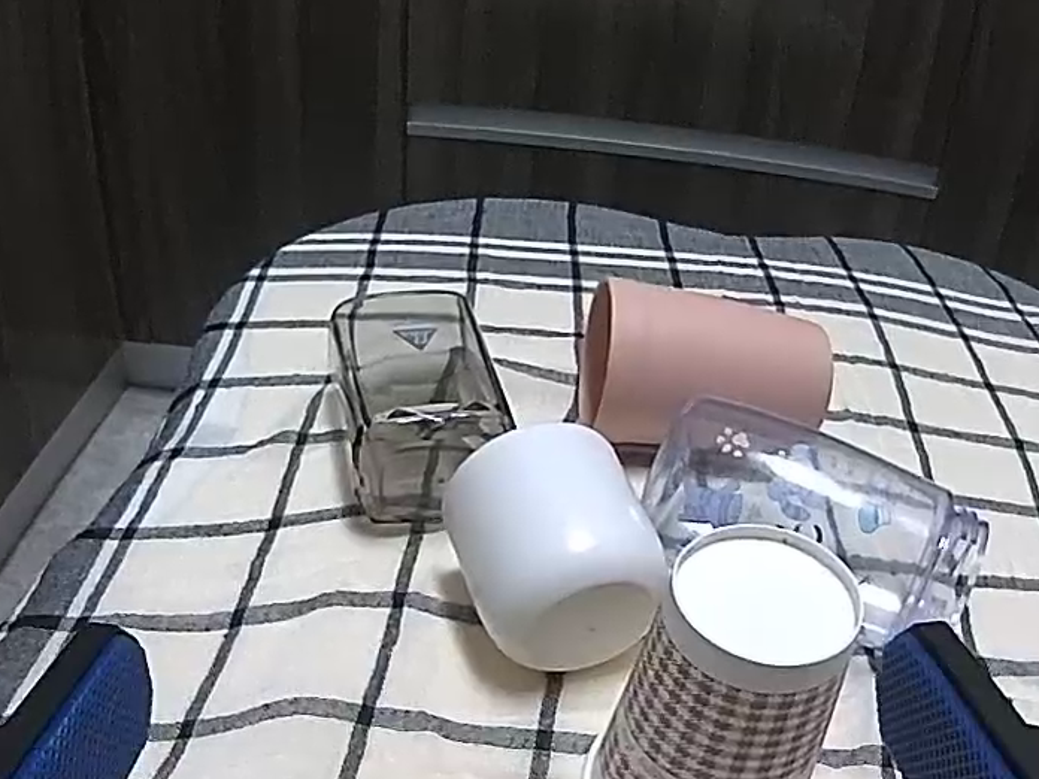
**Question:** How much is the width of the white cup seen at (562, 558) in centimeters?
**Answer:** 6.3 centimetres

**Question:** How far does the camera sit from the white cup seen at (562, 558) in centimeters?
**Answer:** I'd estimate 27.9 centimetres.

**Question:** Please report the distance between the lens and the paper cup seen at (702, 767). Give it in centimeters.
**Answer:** The paper cup seen at (702, 767) sits about 21.9 centimetres away.

